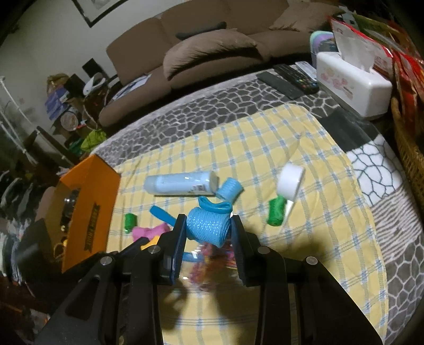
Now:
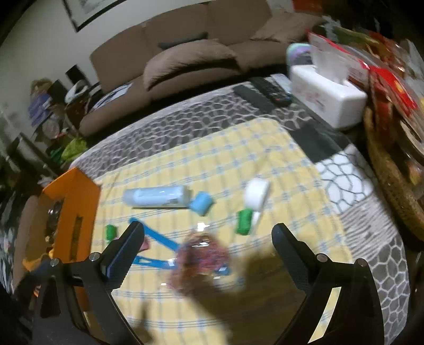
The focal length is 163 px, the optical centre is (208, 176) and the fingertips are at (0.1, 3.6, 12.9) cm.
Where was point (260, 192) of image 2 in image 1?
[296, 179]
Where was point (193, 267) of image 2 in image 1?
[220, 260]
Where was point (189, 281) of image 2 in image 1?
[215, 276]
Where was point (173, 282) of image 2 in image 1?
[196, 276]
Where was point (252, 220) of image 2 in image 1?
[285, 209]
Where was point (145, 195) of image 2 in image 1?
[168, 182]
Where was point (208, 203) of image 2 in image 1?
[238, 191]
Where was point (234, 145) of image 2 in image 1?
[263, 130]
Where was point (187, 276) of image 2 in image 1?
[213, 269]
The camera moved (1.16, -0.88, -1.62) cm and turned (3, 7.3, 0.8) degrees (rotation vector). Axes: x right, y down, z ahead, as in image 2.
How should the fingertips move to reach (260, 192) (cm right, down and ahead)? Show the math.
Same point in image 1: (296, 179)
Lens distortion: too large to triangulate
Estimated depth ≈ 18.4 cm
Right of the camera ≈ 6.1 cm
Down from the camera ≈ 1.9 cm
From the fingertips = (right, down, depth) − fingertips = (6.1, 1.9, 18.4) − (0.1, 3.6, 12.9) = (6.0, -1.7, 5.5) cm
Would closing now pinch that exact spot? no
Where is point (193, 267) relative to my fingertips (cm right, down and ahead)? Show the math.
Same point in image 1: (220, 260)
Lens distortion: too large to triangulate
Estimated depth ≈ 16.0 cm
Right of the camera ≈ -1.6 cm
Down from the camera ≈ 10.1 cm
From the fingertips = (right, down, depth) − fingertips = (-1.6, 10.1, 16.0) − (0.1, 3.6, 12.9) = (-1.7, 6.5, 3.1) cm
Would closing now pinch that exact spot? no
